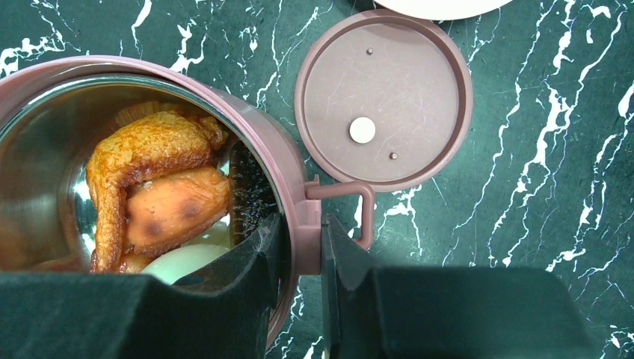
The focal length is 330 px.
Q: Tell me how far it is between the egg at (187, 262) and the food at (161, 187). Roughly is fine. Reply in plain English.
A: In the real scene, the egg at (187, 262) and the food at (161, 187) are separated by 4 centimetres, point to point.
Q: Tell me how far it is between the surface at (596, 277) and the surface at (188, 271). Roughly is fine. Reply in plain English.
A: In the real scene, the surface at (596, 277) and the surface at (188, 271) are separated by 35 centimetres, point to point.
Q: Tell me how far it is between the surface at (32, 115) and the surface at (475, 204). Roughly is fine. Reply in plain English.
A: In the real scene, the surface at (32, 115) and the surface at (475, 204) are separated by 31 centimetres, point to point.
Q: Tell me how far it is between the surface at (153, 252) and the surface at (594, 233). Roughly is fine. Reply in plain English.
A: In the real scene, the surface at (153, 252) and the surface at (594, 233) are separated by 36 centimetres, point to point.
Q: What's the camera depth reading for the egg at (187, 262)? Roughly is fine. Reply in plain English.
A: From the lens, the egg at (187, 262) is about 16 centimetres away.
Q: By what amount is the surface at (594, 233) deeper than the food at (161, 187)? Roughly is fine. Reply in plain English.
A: The range offset of the surface at (594, 233) beyond the food at (161, 187) is 13 centimetres.
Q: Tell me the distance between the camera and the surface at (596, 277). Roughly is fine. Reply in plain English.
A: The depth at the surface at (596, 277) is 30 centimetres.
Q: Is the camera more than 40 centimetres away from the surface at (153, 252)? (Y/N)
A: N
